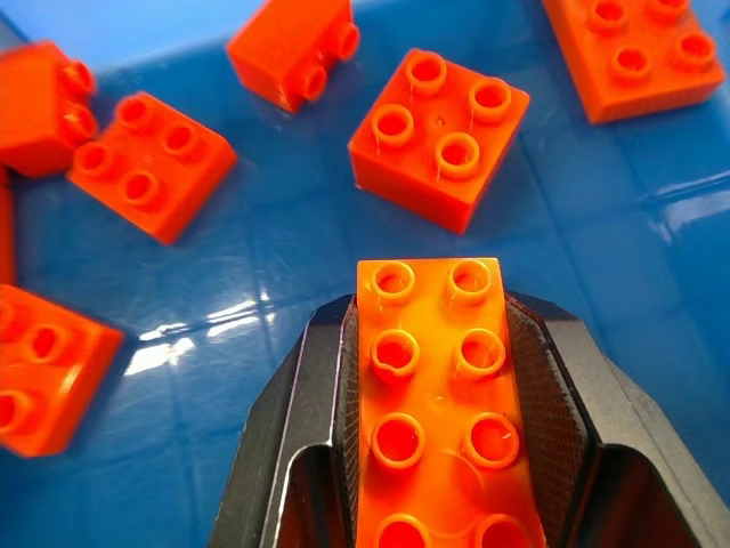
Which is at less depth: the long orange brick at x=430, y=388 or the point at x=71, y=275? Answer in a sentence. For the long orange brick at x=430, y=388 versus the point at x=71, y=275, closer to the camera is the long orange brick at x=430, y=388.
What's the depth to the point at x=615, y=26? Answer in a sentence. The camera is separated from the point at x=615, y=26 by 11.8 cm.
Along the viewing direction, how far away is the point at x=576, y=476? Answer in a sentence. In this image, the depth of the point at x=576, y=476 is roughly 6.0 cm.
From this vantage point, how far off is the point at x=583, y=515? Answer in a sentence. The distance between the camera and the point at x=583, y=515 comes out to 6.2 cm.
